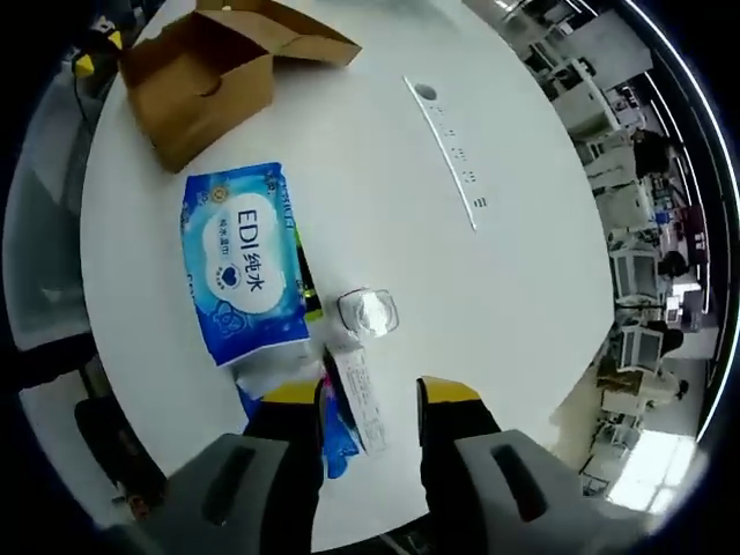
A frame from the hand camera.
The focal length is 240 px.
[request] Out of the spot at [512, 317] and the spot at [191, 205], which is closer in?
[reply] The spot at [191, 205].
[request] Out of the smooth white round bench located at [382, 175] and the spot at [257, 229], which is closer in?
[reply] The spot at [257, 229].
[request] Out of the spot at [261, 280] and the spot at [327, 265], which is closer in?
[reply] The spot at [261, 280].
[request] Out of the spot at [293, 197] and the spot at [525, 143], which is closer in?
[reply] The spot at [293, 197].
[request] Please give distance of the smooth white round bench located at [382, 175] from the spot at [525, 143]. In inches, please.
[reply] About 14.4 in.
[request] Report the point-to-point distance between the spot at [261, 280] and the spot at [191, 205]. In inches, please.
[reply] About 4.2 in.
